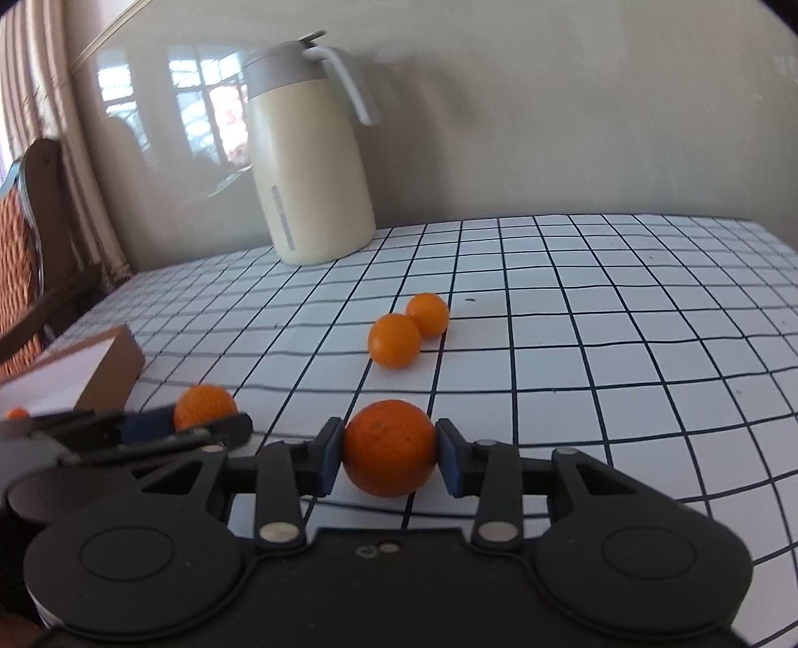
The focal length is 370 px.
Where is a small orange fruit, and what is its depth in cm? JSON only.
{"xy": [389, 439], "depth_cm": 12.1}
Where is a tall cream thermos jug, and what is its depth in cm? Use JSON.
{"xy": [303, 147], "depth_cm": 36.1}
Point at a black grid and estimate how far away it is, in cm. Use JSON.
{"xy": [641, 340], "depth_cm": 21.2}
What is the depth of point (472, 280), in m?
0.326
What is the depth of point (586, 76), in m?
0.342
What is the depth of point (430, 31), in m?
0.359
